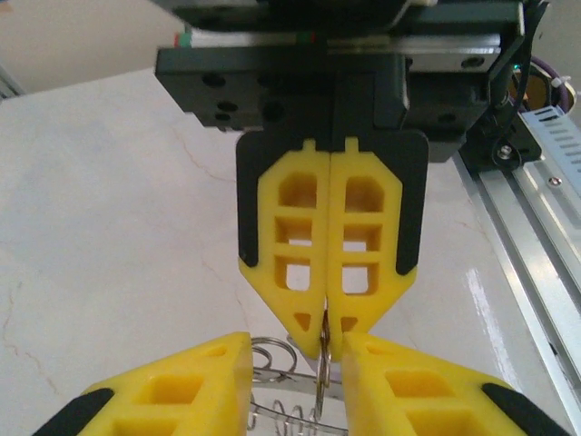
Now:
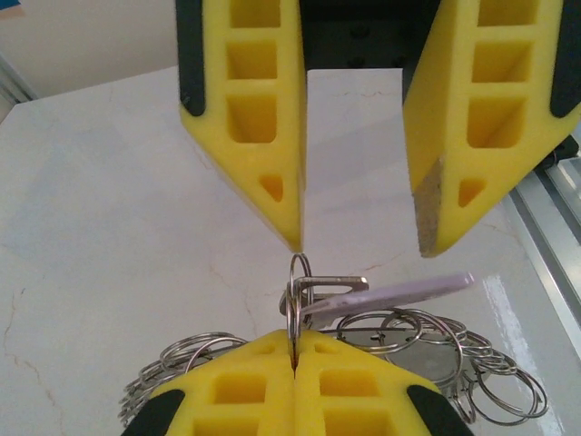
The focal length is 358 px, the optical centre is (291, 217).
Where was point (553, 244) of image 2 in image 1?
[516, 239]
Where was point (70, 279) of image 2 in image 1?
[66, 274]
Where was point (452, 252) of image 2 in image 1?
[426, 247]
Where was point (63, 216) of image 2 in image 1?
[56, 213]
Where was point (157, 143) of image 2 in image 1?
[148, 142]
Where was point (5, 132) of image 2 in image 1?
out of view
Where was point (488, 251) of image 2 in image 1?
[459, 245]
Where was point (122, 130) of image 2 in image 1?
[112, 128]
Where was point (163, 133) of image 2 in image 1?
[154, 131]
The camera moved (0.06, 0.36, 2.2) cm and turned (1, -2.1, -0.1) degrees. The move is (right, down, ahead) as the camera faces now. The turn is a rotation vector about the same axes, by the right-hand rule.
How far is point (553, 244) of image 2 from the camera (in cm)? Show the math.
Same point in image 1: (516, 239)
Lens distortion: small
Corrected for the turn = (516, 239) rotated by (-1, 2.1, 0.1) degrees = (535, 246)
Shift in x = 535 − 553 = -18 px
Pixels from centre = 535 − 291 = 244 px
Depth = (focal length × move right − pixels from centre × move ahead) ÷ shift = (358 × 0.06 − 244 × 2.2) ÷ (-18) = (21.48 − 536.8) ÷ (-18) = -515.32 ÷ (-18) = 28.6 cm
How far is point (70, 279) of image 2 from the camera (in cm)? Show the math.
Same point in image 1: (66, 274)
Lens distortion: small
Corrected for the turn = (66, 274) rotated by (-1, 2.1, 0.1) degrees = (83, 279)
Shift in x = 83 − 70 = 13 px
Pixels from centre = 83 − 291 = -208 px
Depth = (focal length × move right − pixels from centre × move ahead) ÷ shift = (358 × 0.06 − (-208) × 2.2) ÷ 13 = (21.48 − (-457.6)) ÷ 13 = 479.08 ÷ 13 = 36.9 cm
